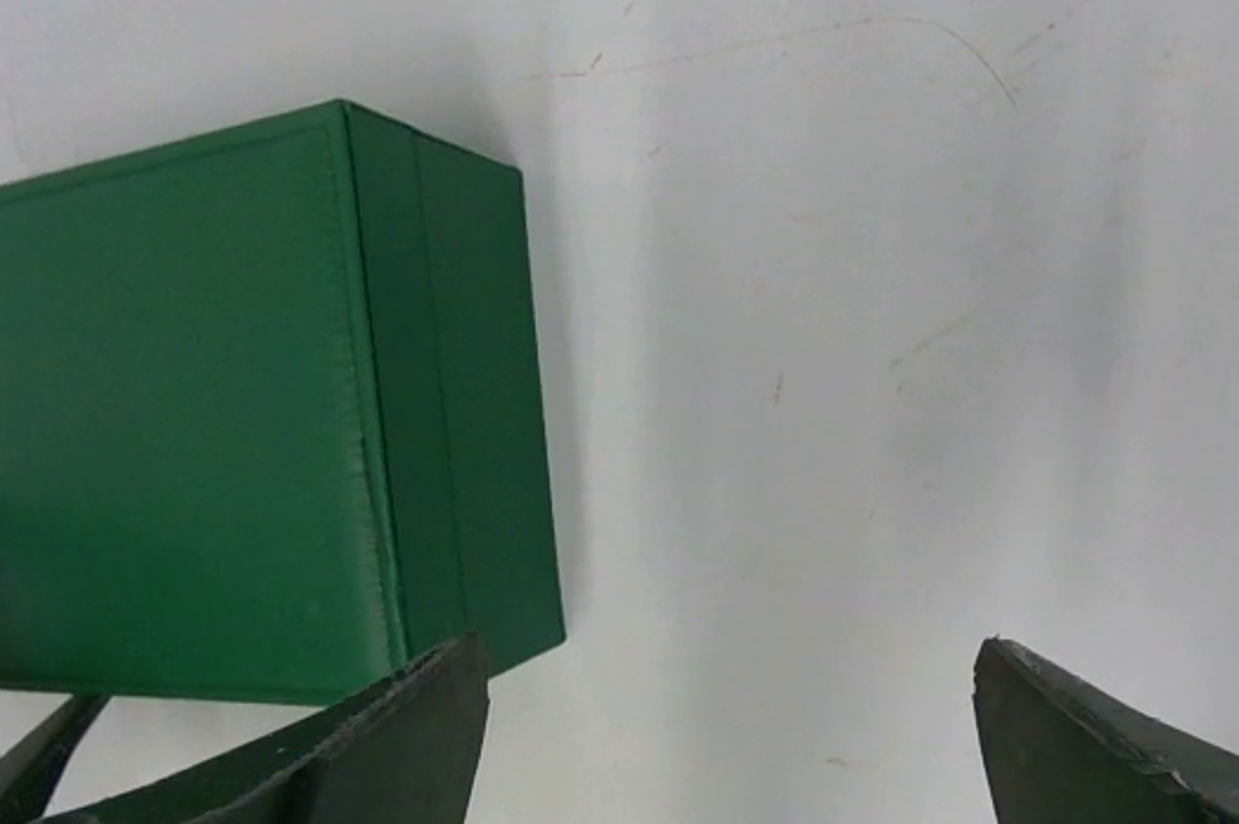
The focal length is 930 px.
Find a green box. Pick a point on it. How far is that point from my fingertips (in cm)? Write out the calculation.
Where the fingertips would meet: at (730, 653), depth ≈ 14.9 cm
Green box: at (261, 458), depth ≈ 27.0 cm
Ahead = object depth - fingertip depth = 27.0 - 14.9 = 12.1 cm
Right of the fingertips ≈ -13.8 cm
Down from the fingertips ≈ -4.3 cm
Distance = √(ahead² + right² + down²) = √(12.1² + (-13.8)² + (-4.3)²) = 18.9 cm
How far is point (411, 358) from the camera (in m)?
0.270
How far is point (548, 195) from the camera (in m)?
0.322
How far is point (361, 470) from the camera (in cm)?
25.9
